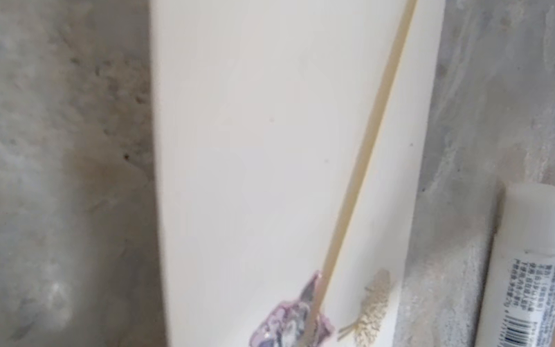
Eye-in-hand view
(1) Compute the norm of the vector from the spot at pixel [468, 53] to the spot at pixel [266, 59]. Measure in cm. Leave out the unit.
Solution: 9.2
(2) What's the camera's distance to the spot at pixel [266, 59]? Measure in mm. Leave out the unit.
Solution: 94
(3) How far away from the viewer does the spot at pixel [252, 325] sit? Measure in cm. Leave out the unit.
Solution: 10.7
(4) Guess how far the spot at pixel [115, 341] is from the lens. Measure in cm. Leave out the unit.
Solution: 8.1
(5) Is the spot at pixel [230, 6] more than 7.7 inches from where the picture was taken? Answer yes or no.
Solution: No
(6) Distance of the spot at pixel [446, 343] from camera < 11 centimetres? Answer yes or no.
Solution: No
